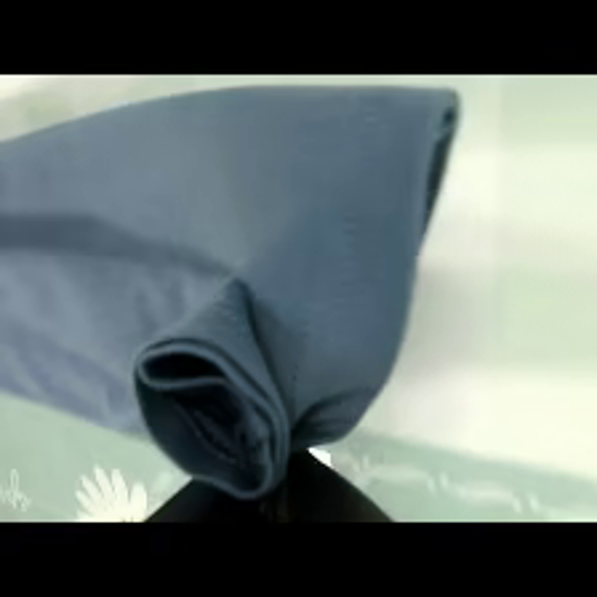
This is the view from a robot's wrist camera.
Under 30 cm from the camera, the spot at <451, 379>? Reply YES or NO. YES.
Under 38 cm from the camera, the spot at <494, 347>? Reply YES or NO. YES.
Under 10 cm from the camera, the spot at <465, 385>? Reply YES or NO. NO.
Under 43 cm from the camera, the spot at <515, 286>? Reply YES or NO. YES.
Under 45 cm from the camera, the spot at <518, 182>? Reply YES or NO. YES.
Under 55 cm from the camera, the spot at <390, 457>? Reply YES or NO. YES.
